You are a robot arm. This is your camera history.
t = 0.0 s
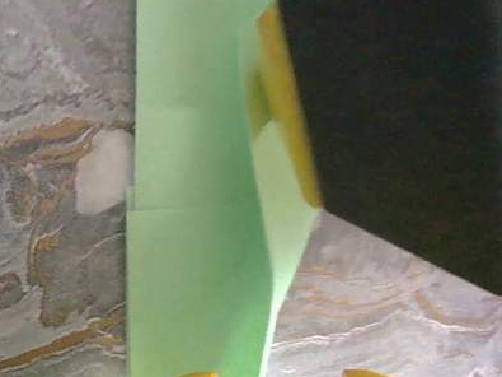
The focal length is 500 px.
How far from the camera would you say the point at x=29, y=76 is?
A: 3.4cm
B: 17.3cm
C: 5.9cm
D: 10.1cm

D

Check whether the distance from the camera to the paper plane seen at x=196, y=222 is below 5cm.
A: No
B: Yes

A

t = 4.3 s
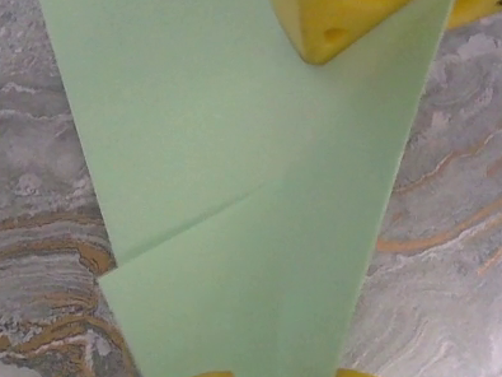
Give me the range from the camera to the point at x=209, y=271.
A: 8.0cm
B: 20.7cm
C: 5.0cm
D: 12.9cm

D

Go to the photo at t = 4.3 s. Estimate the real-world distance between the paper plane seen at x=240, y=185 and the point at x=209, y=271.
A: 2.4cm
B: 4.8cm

A

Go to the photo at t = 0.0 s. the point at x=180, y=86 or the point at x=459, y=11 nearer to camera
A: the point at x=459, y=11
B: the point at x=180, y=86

A

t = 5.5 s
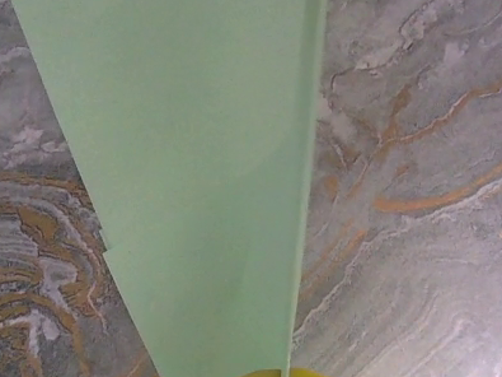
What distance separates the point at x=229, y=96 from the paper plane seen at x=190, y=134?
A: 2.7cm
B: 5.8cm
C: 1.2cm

C

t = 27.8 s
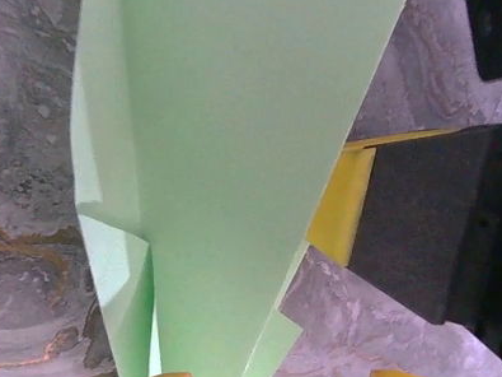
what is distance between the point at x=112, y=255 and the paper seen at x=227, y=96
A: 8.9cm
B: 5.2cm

B

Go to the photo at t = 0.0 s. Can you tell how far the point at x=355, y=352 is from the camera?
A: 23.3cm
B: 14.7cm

B

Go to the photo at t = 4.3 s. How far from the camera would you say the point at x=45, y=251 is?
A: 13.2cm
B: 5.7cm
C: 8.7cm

A

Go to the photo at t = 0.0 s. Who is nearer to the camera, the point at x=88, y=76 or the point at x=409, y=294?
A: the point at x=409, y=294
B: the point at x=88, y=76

B

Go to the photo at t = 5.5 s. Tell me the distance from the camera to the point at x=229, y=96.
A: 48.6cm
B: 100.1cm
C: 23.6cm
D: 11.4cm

D

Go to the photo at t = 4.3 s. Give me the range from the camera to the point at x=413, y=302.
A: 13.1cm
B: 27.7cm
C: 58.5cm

A

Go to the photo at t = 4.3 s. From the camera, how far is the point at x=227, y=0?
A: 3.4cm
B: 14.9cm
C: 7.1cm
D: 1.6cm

B

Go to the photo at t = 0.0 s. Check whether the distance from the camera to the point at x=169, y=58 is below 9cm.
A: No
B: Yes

A

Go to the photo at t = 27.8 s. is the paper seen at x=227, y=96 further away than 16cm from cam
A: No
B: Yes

A

